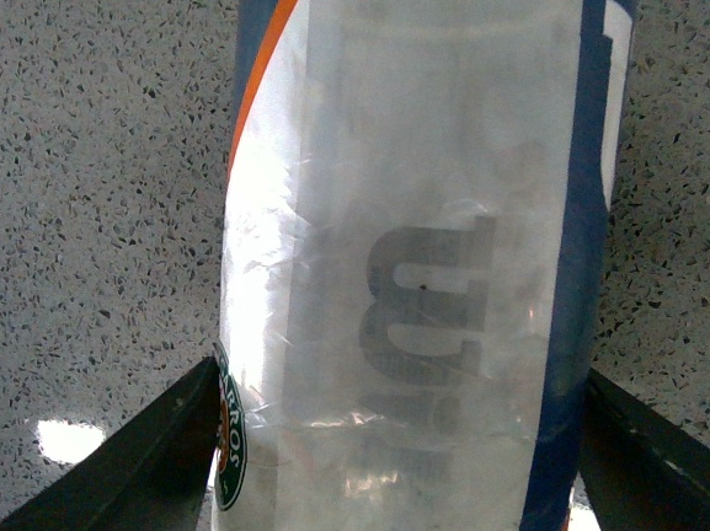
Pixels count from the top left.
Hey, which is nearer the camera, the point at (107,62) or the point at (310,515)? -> the point at (310,515)
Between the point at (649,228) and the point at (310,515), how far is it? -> 0.107m
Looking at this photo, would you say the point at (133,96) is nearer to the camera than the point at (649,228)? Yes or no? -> no
